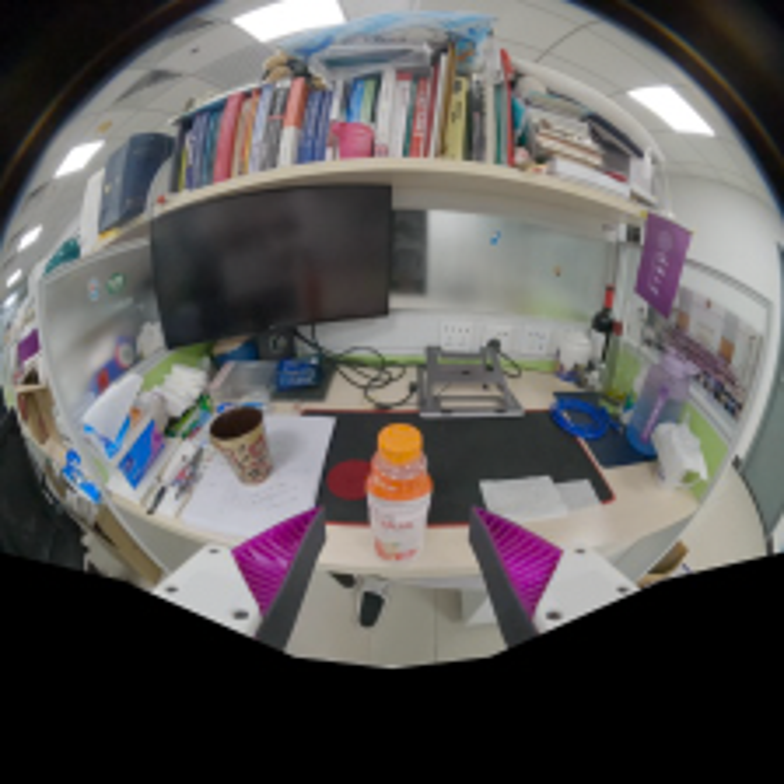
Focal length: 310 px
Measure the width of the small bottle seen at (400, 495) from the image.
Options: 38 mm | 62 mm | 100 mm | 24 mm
62 mm
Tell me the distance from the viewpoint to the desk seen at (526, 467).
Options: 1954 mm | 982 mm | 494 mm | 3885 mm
494 mm
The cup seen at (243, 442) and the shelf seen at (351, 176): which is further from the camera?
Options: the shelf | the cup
the shelf
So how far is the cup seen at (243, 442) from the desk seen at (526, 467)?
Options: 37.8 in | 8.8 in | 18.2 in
18.2 in
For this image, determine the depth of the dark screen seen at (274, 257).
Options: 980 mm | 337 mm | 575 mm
575 mm
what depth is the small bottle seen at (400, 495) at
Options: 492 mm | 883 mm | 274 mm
274 mm
